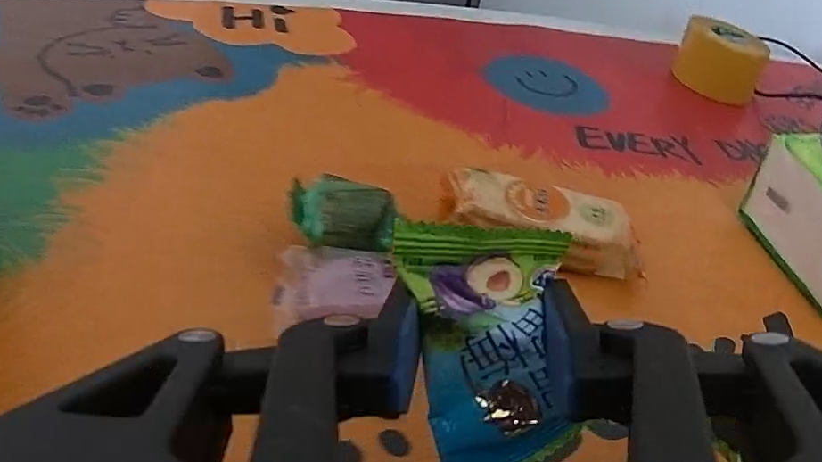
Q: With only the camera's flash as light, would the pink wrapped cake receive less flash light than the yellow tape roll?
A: no
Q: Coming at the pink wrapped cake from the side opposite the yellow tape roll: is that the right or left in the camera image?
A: left
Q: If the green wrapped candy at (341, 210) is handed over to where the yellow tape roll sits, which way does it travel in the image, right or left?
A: right
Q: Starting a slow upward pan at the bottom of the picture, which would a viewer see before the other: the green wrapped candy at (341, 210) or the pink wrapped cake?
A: the pink wrapped cake
